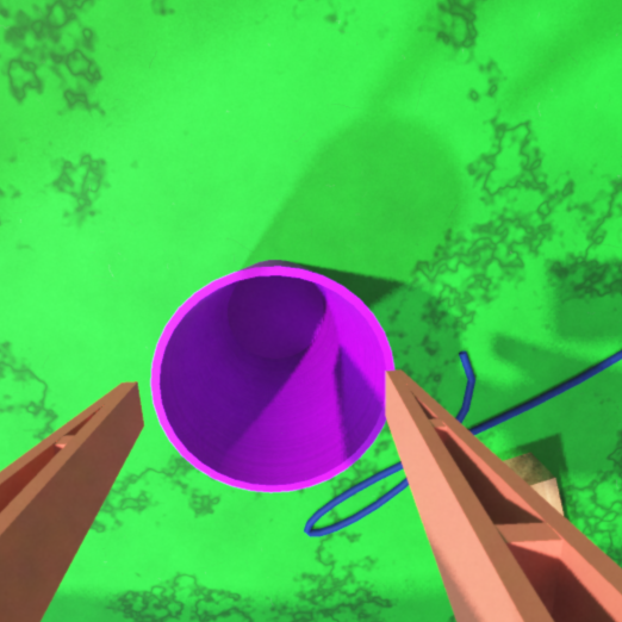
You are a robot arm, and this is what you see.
depth reading for the cup near (272, 378): 10 in
the surface at (130, 496) depth from viewpoint: 11 in
camera-to-surface at (514, 451) distance: 12 in
distance from camera to the surface at (229, 577): 12 in
the surface at (611, 435) camera range: 12 in
measured distance the surface at (130, 496) to the cup near (272, 378): 5 in
the surface at (198, 495) z distance from camera: 12 in
lens-to-surface at (185, 291) distance: 10 in
